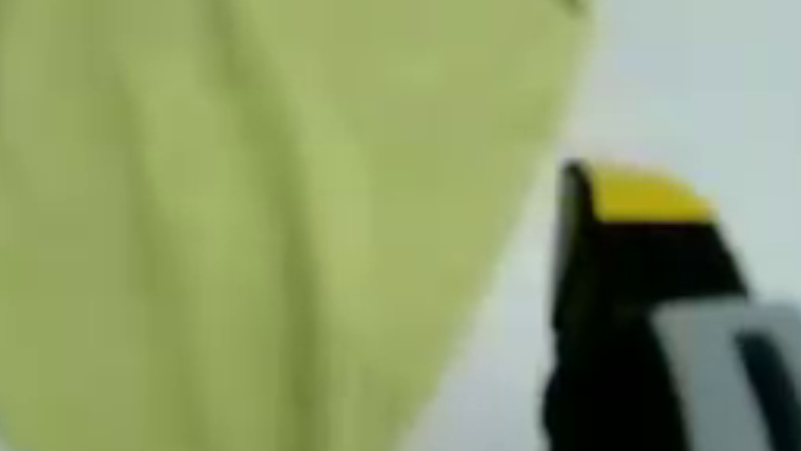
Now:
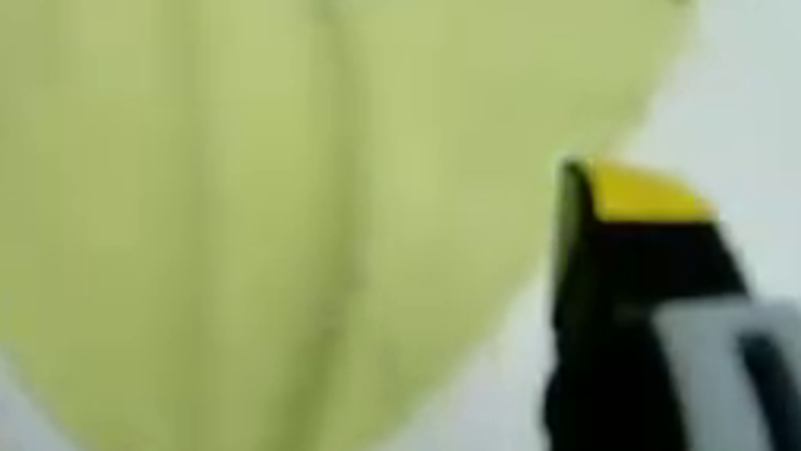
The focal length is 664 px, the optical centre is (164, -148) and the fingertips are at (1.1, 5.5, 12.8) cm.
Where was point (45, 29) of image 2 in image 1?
out of view
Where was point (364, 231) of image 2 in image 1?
[322, 271]
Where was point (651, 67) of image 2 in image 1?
[559, 77]
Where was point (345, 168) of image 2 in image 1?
[290, 221]
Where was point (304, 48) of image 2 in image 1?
[232, 120]
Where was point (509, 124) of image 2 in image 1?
[438, 152]
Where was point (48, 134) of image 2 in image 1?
[13, 241]
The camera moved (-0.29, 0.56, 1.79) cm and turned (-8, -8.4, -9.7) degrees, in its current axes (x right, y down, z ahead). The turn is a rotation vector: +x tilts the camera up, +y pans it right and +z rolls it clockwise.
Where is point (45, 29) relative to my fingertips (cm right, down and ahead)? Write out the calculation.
Same point in image 1: out of view, so can't triangulate
Depth by eye ≈ 20.4 cm
Right of the camera ≈ -3.8 cm
Down from the camera ≈ 5.7 cm
From the fingertips = (right, down, depth) - fingertips = (-3.8, 5.7, 20.4) - (1.1, 5.5, 12.8) = (-4.9, 0.2, 7.6) cm
If I closed now, would that point be between the fingertips? no
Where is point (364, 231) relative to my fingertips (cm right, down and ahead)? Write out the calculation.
Same point in image 1: (322, 271)
Lens distortion: too large to triangulate
Depth by eye ≈ 14.4 cm
Right of the camera ≈ 5.1 cm
Down from the camera ≈ 9.7 cm
From the fingertips = (right, down, depth) - fingertips = (5.1, 9.7, 14.4) - (1.1, 5.5, 12.8) = (4.0, 4.2, 1.6) cm
If I closed now, would that point be between the fingertips? no
